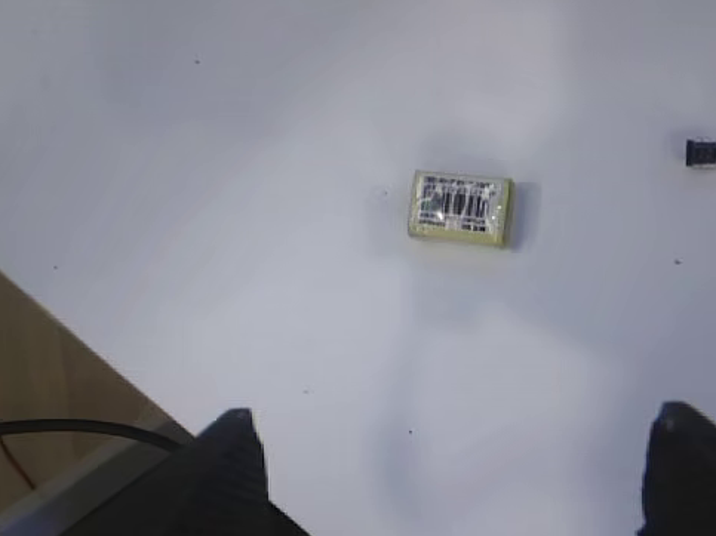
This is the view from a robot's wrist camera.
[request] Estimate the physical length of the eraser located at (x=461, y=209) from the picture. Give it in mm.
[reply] roughly 33 mm
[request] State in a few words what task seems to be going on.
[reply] probably picking up a small block
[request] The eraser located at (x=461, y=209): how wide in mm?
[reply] roughly 22 mm
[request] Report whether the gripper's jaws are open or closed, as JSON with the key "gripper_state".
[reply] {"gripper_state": "open"}
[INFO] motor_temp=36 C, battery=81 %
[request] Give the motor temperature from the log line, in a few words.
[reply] 36 C
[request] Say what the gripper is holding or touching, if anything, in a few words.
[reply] nothing
